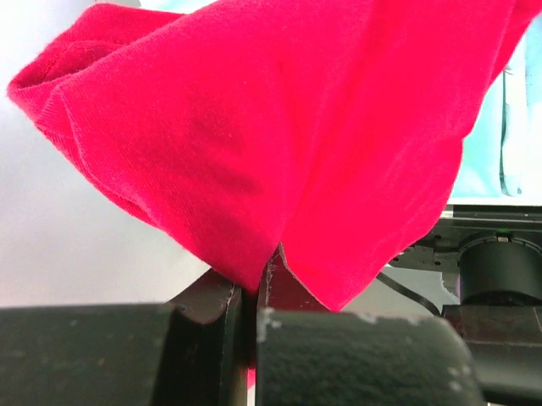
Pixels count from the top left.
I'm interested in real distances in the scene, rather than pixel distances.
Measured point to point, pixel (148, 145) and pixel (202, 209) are 2.3 centimetres apart.
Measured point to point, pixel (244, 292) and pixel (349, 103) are 10.8 centimetres apart.
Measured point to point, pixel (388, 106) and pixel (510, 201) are 17.7 centimetres apart.
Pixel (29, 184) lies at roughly 22.4 centimetres from the camera.
